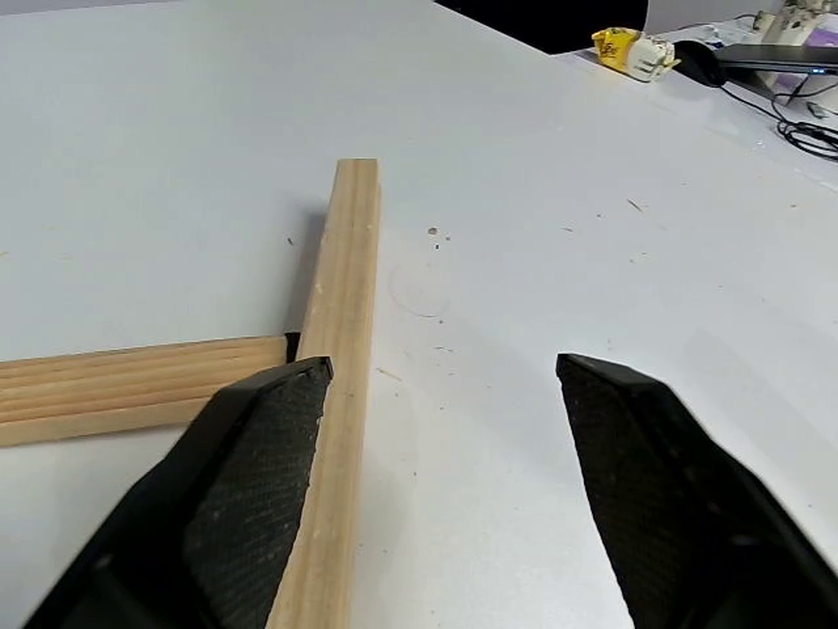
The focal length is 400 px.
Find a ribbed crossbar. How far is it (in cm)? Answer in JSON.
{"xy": [132, 380], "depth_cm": 13.0}
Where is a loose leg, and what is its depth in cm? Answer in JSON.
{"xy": [342, 300], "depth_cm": 15.0}
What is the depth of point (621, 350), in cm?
19.7
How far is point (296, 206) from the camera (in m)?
0.22
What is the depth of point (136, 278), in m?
0.17
